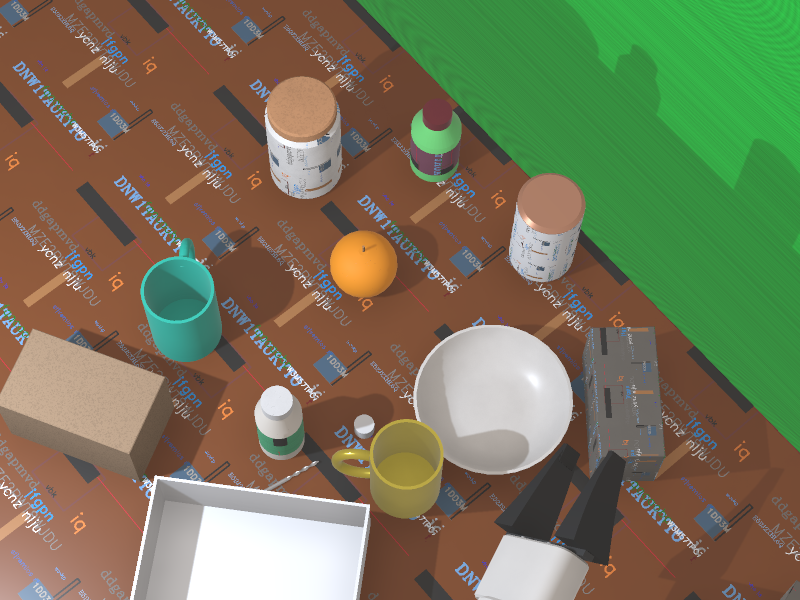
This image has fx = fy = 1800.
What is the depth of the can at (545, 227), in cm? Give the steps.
True size ~ 6.4 cm
Edges: (513, 222), (578, 233)
Size in pixels = sqrt((578 - 513)**2 + (233 - 222)**2) = 66 px
Distance = focal length * true size / size in pixels = 1800 * 6.4 / 66 = 174.5 cm
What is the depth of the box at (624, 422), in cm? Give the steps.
True size ~ 14.8 cm
Edges: (618, 327), (628, 480)
Size in pixels = sqrt((628 - 618)**2 + (480 - 327)**2) = 153 px
Distance = focal length * true size / size in pixels = 1800 * 14.8 / 153 = 174.1 cm
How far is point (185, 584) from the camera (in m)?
1.701
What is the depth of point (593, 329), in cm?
173.1
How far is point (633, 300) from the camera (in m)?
1.827
